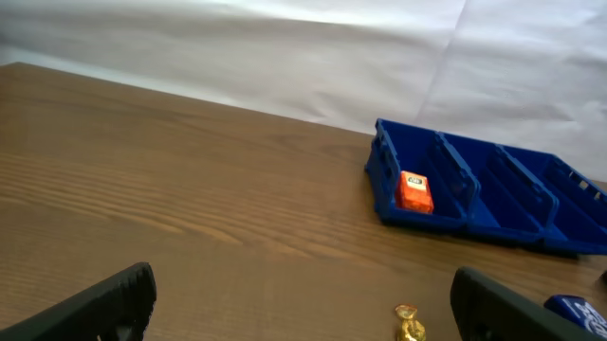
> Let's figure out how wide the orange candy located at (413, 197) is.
4.2 cm
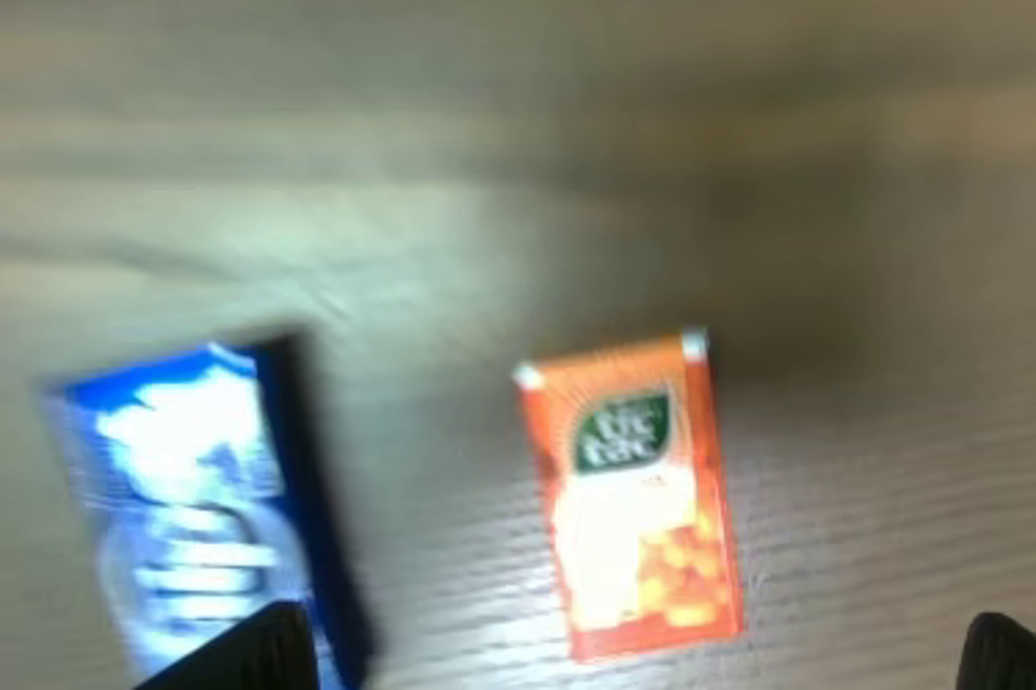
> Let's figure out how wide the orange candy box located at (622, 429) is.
3.8 cm
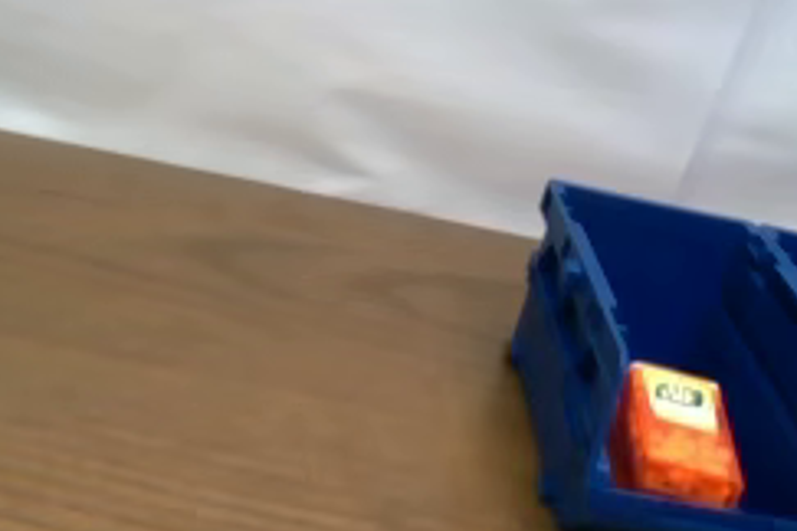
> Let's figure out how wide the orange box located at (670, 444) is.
4.3 cm
